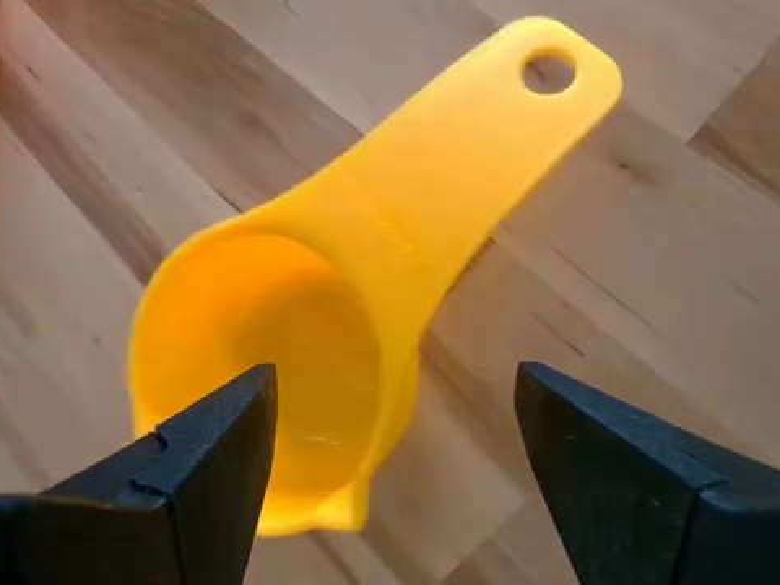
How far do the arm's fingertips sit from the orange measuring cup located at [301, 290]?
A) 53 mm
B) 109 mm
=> A
